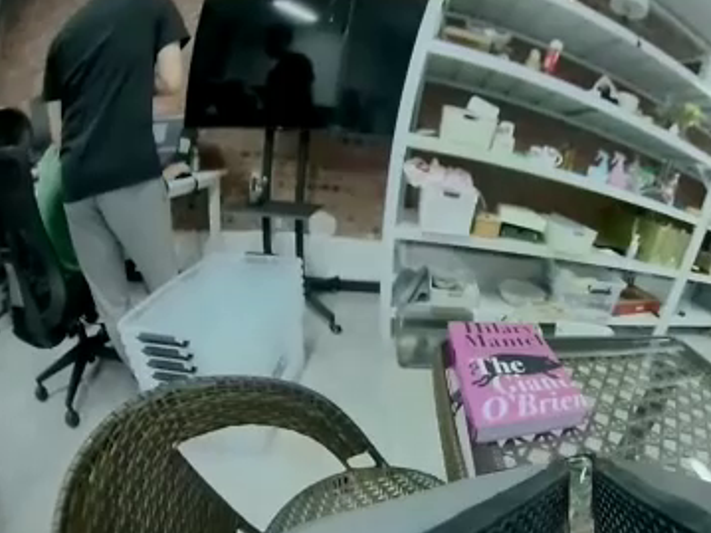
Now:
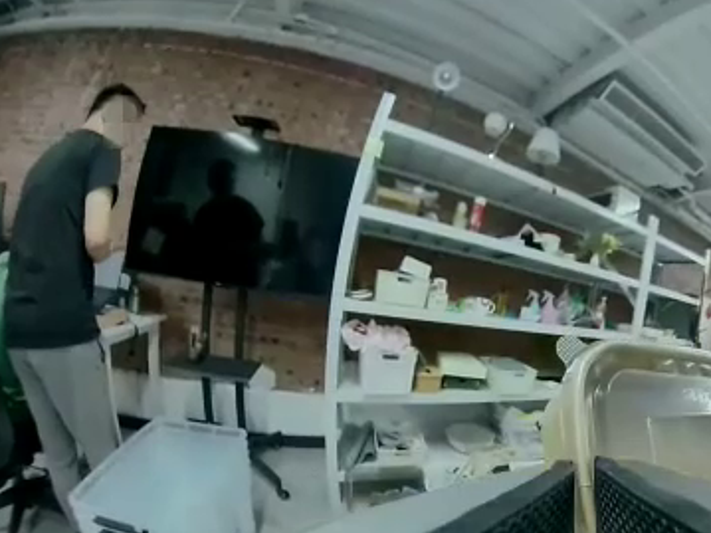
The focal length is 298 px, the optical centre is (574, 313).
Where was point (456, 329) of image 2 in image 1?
[520, 177]
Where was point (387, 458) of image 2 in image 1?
[439, 298]
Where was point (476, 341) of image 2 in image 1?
[538, 195]
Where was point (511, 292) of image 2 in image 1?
[580, 150]
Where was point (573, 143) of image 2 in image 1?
[663, 5]
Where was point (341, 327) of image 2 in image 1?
[403, 164]
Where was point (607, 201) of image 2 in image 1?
[696, 68]
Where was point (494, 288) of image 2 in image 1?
[562, 141]
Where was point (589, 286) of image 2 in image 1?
[662, 162]
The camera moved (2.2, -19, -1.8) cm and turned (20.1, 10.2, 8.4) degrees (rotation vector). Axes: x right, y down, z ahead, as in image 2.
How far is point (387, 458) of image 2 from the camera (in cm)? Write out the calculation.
In image 1: (439, 298)
Lens distortion: too large to triangulate
Depth ≈ 123.6 cm
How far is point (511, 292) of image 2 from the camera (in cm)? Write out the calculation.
In image 1: (580, 150)
Lens distortion: too large to triangulate
Depth ≈ 227.1 cm
